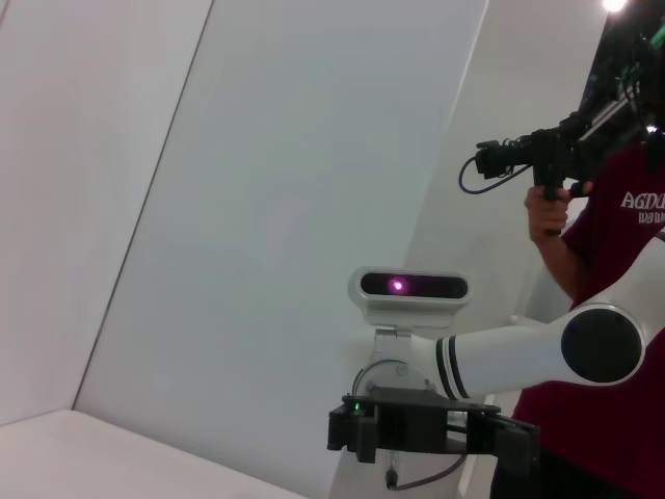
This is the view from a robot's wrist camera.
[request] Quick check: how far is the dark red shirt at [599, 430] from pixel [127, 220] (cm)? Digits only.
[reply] 82.1
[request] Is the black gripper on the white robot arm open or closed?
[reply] It looks open, though the view of its jaws isn't very clear.
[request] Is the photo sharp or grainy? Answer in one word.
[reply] Grainy
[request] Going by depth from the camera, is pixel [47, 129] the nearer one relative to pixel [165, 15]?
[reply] Yes
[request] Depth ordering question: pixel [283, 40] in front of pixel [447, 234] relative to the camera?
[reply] Yes
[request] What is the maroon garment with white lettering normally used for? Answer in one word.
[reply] Wearing
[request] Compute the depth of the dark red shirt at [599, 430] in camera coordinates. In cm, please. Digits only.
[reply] 105.2
